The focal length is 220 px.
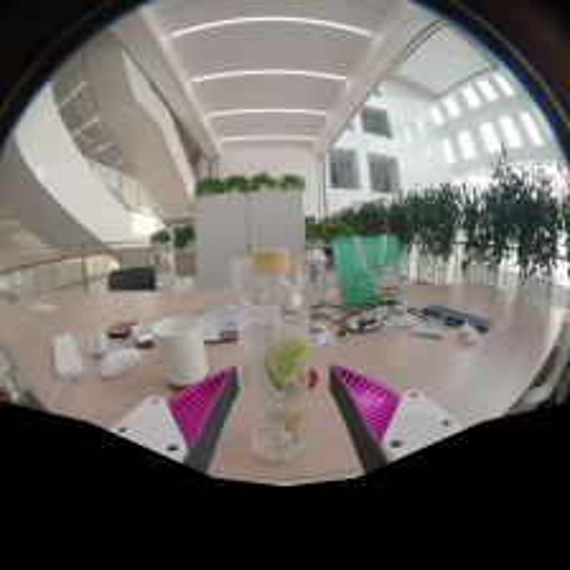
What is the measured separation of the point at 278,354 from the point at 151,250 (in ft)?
12.42

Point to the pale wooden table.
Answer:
(472, 377)

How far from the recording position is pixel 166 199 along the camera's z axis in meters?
5.77

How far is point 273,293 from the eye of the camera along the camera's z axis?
0.17 m

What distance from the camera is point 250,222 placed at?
118.81 inches

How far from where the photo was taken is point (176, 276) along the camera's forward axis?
326.5 cm

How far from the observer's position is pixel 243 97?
4.63 metres

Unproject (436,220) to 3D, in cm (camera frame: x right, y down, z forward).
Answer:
(209.0, -88.2, 245.9)

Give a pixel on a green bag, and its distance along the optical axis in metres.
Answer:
[370,265], 0.744 metres

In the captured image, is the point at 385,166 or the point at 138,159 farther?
the point at 385,166

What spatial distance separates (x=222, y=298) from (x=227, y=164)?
7934 mm

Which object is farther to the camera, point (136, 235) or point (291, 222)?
point (136, 235)

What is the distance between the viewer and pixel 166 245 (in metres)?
3.14

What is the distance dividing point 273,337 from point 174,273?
3572mm

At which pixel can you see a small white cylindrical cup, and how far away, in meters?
(184, 352), 0.295 meters

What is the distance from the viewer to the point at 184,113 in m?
4.55

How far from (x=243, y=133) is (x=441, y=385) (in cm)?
865.5

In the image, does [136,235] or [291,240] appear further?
[136,235]

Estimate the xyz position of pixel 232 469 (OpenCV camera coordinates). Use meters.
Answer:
(-0.056, 0.199, 0.168)

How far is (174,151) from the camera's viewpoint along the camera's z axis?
16.612 ft

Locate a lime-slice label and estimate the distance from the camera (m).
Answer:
(281,357), 0.163 m
